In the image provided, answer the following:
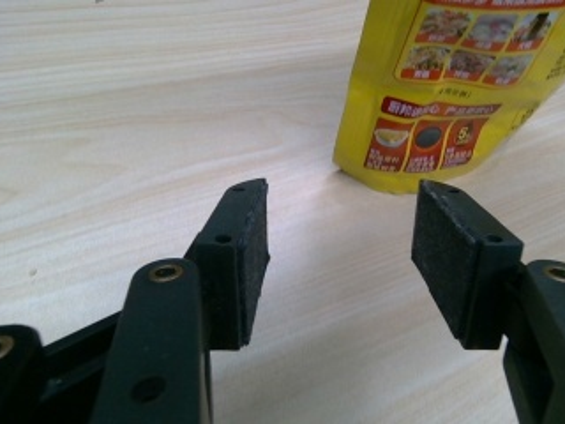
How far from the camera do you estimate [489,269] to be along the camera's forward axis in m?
0.075

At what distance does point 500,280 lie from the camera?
7.5 centimetres

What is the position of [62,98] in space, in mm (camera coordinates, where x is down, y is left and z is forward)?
(-56, 108, 198)

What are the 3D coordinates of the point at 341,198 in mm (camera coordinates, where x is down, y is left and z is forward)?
(-6, -28, 177)

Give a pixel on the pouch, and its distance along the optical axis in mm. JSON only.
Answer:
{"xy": [463, 80], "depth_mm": 137}

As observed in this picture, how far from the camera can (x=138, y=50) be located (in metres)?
0.224

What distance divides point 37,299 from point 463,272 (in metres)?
0.140

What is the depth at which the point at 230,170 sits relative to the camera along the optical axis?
181 mm

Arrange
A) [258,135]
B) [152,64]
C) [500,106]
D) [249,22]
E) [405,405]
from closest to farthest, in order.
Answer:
[405,405] < [500,106] < [258,135] < [152,64] < [249,22]

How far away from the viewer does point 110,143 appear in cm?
18.4

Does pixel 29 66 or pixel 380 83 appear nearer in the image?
pixel 380 83

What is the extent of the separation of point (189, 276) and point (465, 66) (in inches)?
4.73

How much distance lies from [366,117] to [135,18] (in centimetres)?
17.2

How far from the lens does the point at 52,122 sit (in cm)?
18.9

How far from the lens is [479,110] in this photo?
0.150m

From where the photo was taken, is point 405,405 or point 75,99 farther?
point 75,99

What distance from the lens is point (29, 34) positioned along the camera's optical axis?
0.733ft

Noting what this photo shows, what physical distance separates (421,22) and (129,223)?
0.429 feet
